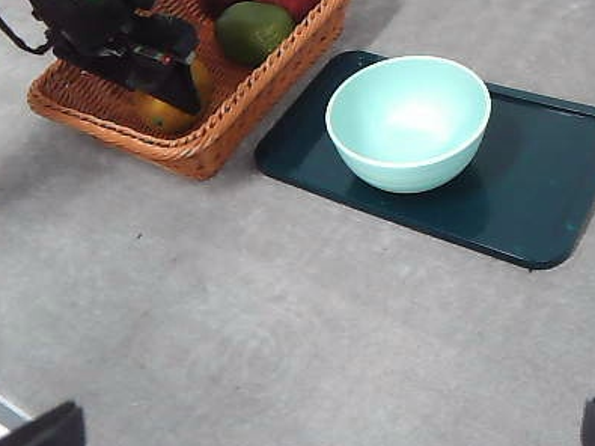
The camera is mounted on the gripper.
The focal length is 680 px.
Question: How much deeper does point (136, 183) sit in the image than point (181, 339)? I need it in centimetres.
Answer: 11.4 centimetres.

Question: In this image, which is closer: point (580, 148) or point (103, 95)?
Answer: Point (580, 148).

Question: What's the camera's distance to point (142, 82)? I need it in centimetres.
Answer: 53.9 centimetres.

Question: Find the real distance, not the image one, between point (142, 82) and point (76, 384). I need it in centimetres.
Answer: 23.2 centimetres.

Question: Depth of point (76, 384) from the viewer? I need it in centimetres.
Answer: 46.9 centimetres.

Question: How far off is point (89, 363) from whoever took this picture? I need it in centimetres.
Answer: 47.8 centimetres.

